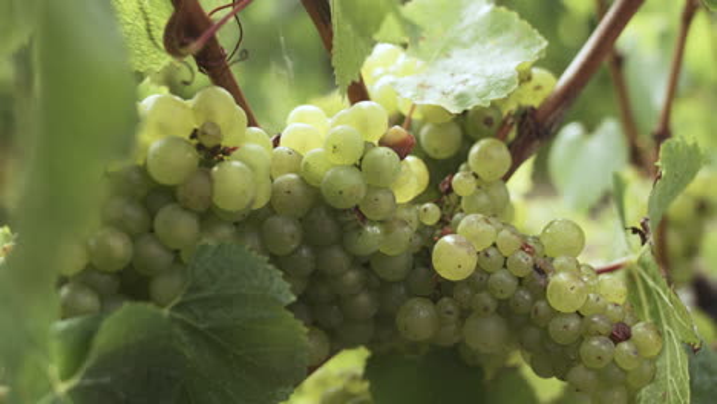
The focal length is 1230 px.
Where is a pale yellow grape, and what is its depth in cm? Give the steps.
Location: (219, 112)
Endpoints: (196, 94), (244, 132)
Apparent size = sqrt((244 - 196)**2 + (132 - 94)**2) = 61 px
True size ~ 1.7 cm
Depth = focal length * true size / apparent size = 1230 * 1.7 / 61 = 34.3 cm
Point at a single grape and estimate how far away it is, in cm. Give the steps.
Location: (454, 257)
Endpoints: (441, 237), (466, 277)
Apparent size = sqrt((466 - 441)**2 + (277 - 237)**2) = 47 px
True size ~ 1.4 cm
Depth = focal length * true size / apparent size = 1230 * 1.4 / 47 = 36.6 cm
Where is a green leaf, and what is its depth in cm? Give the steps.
Location: (673, 175)
Endpoints: (650, 225), (688, 143)
Apparent size = sqrt((688 - 650)**2 + (225 - 143)**2) = 90 px
True size ~ 3.0 cm
Depth = focal length * true size / apparent size = 1230 * 3.0 / 90 = 41.0 cm
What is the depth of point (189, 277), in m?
0.33
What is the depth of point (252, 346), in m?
0.33
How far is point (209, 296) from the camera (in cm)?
32.7
